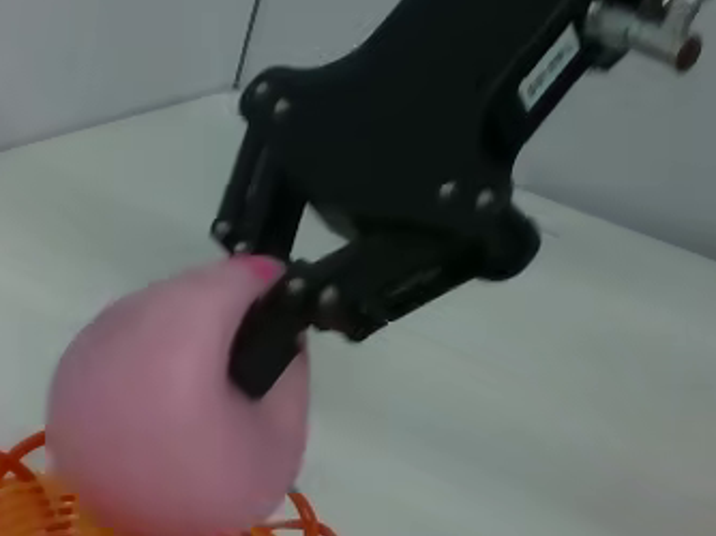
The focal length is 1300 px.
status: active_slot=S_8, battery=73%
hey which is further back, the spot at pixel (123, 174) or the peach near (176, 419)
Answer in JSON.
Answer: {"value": "spot at pixel (123, 174)"}
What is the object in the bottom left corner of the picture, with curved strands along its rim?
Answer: An orange basket
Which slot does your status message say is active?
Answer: S_8
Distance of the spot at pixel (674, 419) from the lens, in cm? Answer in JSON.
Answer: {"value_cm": 59.6}
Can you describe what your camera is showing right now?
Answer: A black robotic gripper is holding a rounded pink object that looks like a peach over an orange basket on a white surface.
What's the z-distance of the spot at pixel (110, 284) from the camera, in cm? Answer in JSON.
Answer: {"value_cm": 56.4}
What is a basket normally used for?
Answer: It is used for holding or carrying things.
